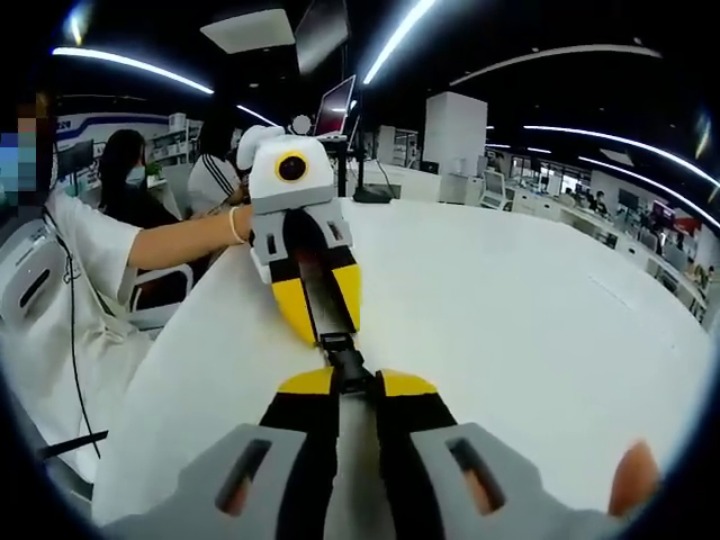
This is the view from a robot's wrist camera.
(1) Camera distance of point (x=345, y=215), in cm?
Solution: 47.3 cm
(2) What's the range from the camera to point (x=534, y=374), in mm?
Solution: 129 mm
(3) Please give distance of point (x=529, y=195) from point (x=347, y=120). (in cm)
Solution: 265.8 cm
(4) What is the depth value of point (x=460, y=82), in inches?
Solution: 127.4 in
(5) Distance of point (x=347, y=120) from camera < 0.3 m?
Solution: No
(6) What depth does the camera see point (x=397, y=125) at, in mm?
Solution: 4985 mm
